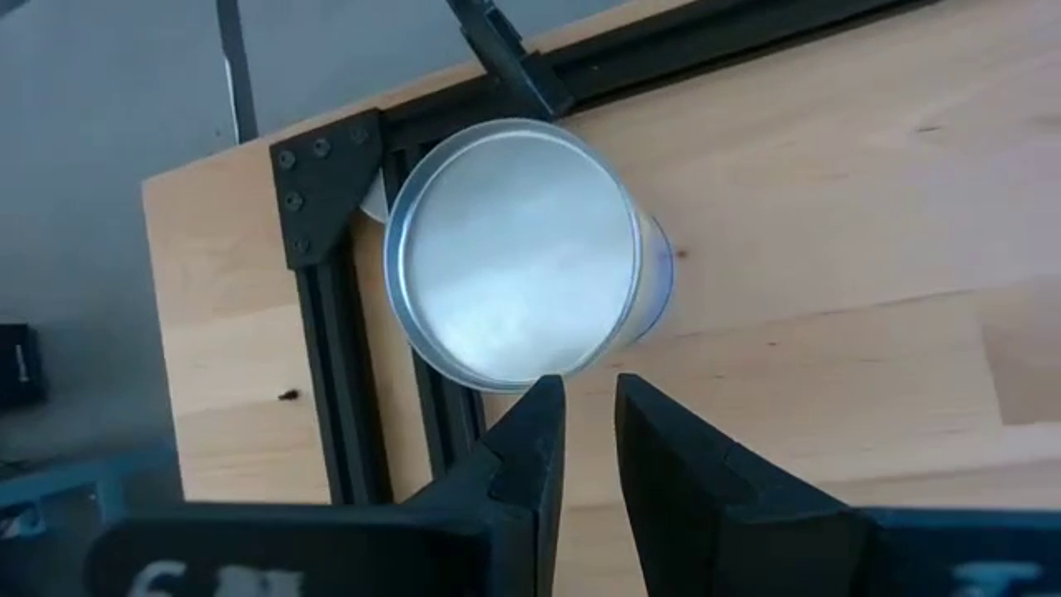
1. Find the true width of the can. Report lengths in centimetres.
6.8 cm.
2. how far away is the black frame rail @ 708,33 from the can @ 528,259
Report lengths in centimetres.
12.9 cm.
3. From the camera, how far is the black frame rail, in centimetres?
19.8 cm.
